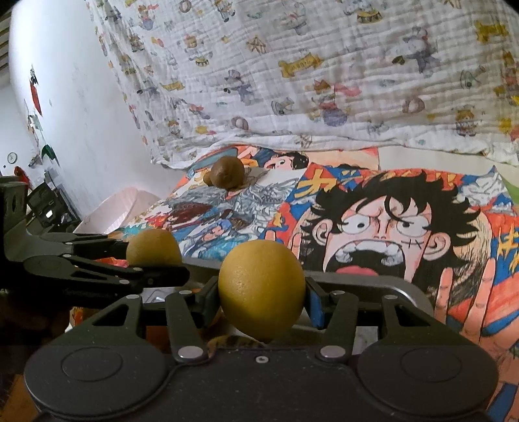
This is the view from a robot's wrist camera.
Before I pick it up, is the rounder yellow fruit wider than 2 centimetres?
yes

